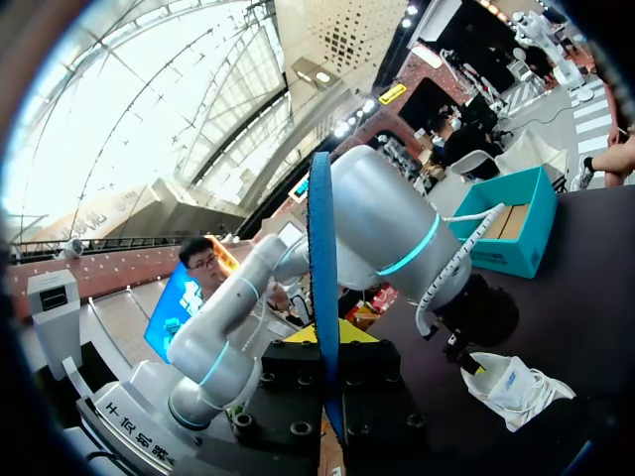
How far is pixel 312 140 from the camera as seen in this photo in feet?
21.997

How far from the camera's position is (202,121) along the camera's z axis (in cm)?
402.8

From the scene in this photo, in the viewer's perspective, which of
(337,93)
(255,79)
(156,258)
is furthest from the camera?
(337,93)

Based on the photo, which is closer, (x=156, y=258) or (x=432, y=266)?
(x=432, y=266)

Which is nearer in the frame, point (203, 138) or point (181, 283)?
point (181, 283)

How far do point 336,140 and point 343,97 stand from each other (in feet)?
5.211

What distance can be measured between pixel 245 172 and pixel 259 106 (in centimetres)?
230.5

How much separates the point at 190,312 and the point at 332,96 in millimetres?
7064

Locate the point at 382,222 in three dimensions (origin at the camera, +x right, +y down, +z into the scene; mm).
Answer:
(45, -19, 182)

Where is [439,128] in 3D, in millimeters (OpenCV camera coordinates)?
(943, -1018, 1462)

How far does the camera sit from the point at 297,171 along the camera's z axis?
7.146 metres

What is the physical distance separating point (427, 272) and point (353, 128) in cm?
737.9

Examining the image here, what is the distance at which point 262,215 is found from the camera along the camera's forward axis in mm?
7365

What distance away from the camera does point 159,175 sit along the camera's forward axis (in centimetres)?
384.5

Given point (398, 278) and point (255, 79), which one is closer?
point (398, 278)

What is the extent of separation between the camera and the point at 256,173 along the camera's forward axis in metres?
6.684

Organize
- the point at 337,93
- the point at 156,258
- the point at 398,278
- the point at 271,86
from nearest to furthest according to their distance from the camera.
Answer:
the point at 398,278 → the point at 156,258 → the point at 271,86 → the point at 337,93

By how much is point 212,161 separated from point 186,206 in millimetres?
1744

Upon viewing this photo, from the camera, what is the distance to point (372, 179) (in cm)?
18.0

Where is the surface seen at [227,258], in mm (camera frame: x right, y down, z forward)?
(-2510, 348, 4594)

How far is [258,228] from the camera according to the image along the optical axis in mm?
7444

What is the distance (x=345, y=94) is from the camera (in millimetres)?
5647

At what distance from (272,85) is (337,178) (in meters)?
7.136
